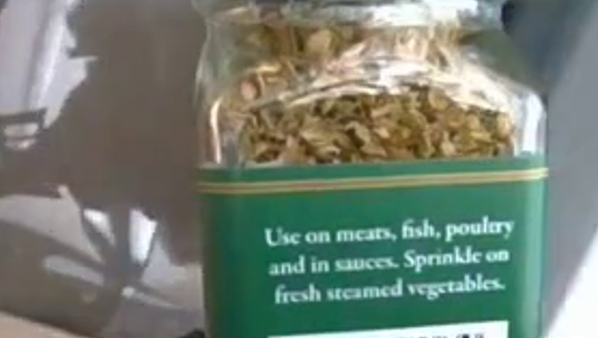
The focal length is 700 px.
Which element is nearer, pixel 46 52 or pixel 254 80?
pixel 254 80

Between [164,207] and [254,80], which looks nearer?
[254,80]

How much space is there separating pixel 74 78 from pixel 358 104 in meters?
0.13

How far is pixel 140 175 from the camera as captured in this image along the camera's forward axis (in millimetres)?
195

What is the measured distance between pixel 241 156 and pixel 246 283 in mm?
15

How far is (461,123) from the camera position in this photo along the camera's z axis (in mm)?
81

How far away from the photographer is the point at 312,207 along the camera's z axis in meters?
0.08

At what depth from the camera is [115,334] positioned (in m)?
0.20

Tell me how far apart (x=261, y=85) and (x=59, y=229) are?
0.427ft

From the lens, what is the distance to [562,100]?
7.76 inches

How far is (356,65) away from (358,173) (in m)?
0.01

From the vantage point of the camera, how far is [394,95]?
0.263 ft

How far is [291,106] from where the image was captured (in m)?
0.08

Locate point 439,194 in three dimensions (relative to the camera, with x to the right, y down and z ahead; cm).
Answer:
(1.6, 0.3, 8.0)

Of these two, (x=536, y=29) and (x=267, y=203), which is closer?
(x=267, y=203)

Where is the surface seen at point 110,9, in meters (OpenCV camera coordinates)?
(-0.049, -0.041, 0.185)

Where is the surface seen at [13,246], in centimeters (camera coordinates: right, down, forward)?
(-7.9, 2.2, 19.0)

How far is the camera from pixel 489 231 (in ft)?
0.27

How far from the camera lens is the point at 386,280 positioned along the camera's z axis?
80mm

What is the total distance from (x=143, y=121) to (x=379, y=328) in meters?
0.13
